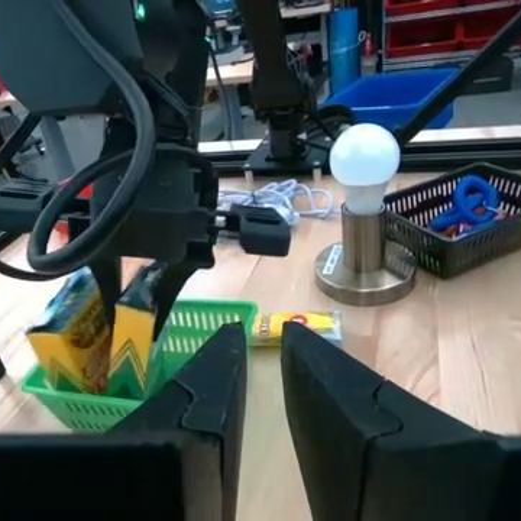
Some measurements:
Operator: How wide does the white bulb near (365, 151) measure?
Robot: 5.4 centimetres.
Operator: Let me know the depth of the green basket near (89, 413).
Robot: 32.3 centimetres.
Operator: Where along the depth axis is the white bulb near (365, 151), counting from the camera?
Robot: 39.1 centimetres.
